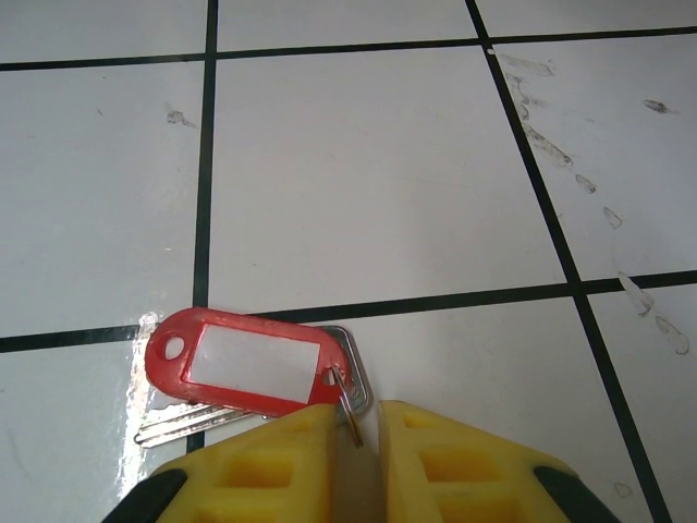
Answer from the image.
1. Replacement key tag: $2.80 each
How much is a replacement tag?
$2.80 each
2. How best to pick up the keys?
Grip the plastic tag gently
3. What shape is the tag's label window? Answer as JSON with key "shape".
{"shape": "rectangle"}
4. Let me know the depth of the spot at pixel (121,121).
5.4 in
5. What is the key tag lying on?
The key tag is lying on the tiled floor.
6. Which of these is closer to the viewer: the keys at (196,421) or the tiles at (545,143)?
The keys
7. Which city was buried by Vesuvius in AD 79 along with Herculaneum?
Pompeii
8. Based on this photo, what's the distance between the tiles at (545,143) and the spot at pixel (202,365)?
4.8 in
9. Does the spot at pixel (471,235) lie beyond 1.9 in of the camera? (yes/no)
Yes
